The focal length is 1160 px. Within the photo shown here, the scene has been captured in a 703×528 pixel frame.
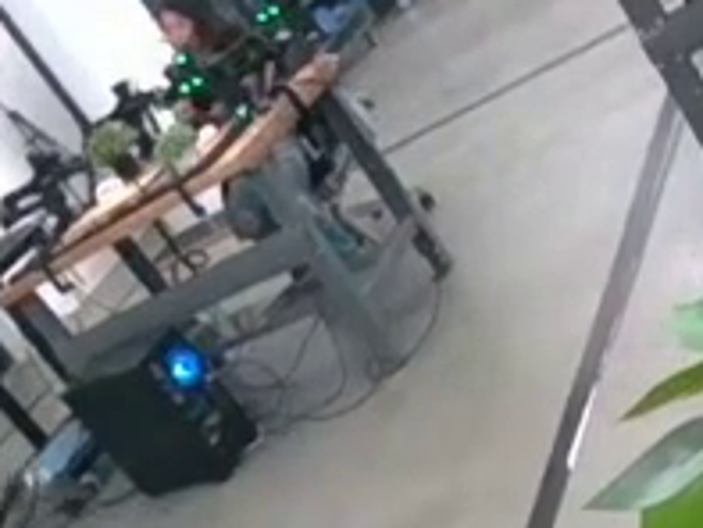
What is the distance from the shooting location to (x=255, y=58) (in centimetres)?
379.7

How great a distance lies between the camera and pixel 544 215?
395.3cm

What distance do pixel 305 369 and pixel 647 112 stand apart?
150.5 centimetres

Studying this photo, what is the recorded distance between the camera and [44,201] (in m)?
4.096

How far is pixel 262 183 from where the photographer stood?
3.539 metres

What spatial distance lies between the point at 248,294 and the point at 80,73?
1.334 meters

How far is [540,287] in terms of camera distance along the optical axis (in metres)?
3.495

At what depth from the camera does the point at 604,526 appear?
2.349 meters

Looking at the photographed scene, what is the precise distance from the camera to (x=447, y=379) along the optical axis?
131.71 inches

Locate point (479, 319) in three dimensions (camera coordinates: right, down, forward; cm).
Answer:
(38.8, 17.5, 356.5)

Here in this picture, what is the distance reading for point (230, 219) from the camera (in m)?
3.708

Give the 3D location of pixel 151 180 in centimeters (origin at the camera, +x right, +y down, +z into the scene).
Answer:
(-62.6, -25.3, 365.5)

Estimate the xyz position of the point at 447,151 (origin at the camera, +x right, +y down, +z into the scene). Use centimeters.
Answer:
(41.4, -47.7, 518.6)

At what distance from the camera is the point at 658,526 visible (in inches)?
9.29

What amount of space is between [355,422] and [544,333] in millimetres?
646

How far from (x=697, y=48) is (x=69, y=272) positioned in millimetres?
2042
